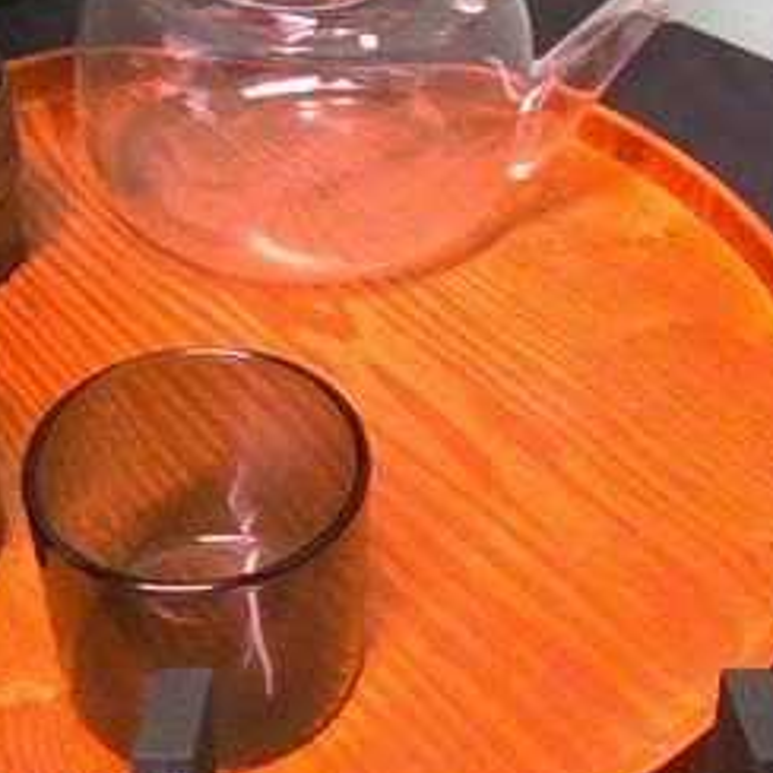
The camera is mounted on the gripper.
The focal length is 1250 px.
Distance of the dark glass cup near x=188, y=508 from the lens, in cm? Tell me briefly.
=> Estimated at 29.0 centimeters.
